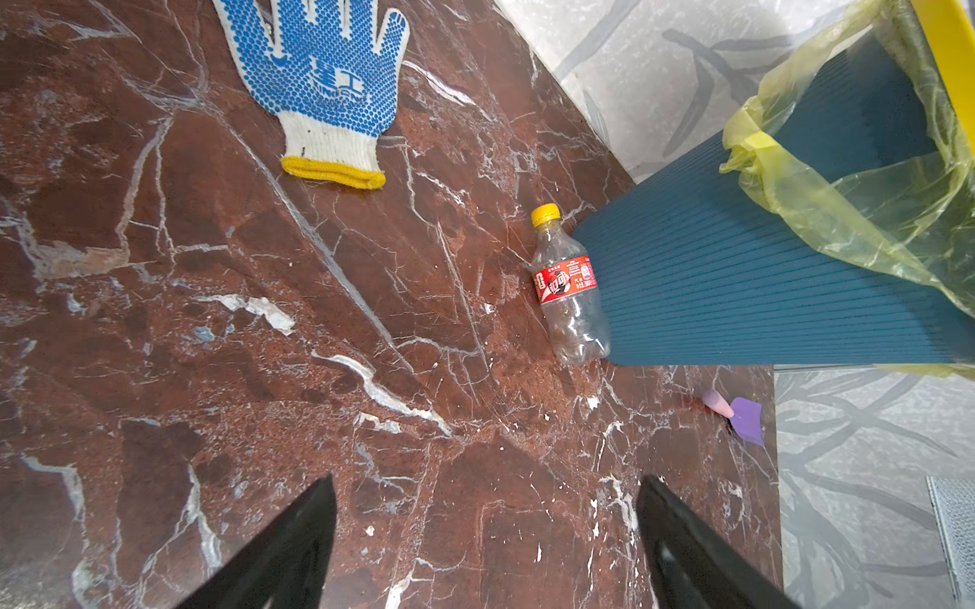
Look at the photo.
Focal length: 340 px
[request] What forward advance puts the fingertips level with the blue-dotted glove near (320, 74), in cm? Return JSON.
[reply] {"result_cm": 27.1}
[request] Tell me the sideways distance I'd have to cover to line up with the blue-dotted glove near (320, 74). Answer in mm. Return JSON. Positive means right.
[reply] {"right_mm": -132}
